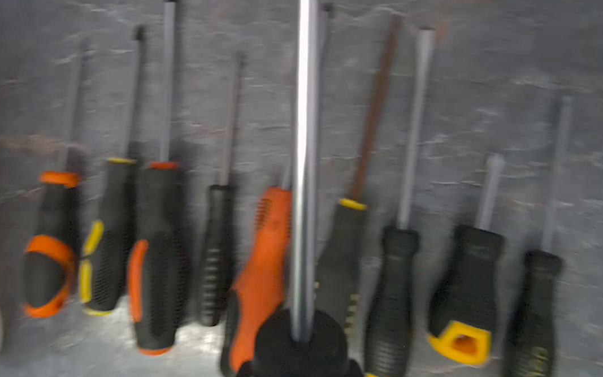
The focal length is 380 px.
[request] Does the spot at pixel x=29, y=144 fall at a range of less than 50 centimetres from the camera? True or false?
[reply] true
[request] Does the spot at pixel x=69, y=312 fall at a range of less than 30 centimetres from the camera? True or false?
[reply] true
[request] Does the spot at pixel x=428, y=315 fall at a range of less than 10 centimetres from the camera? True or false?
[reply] false
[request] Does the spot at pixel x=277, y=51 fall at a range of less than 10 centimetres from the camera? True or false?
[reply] false
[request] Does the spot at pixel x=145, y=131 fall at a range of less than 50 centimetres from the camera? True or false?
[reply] true
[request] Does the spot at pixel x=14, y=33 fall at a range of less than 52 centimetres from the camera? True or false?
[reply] true
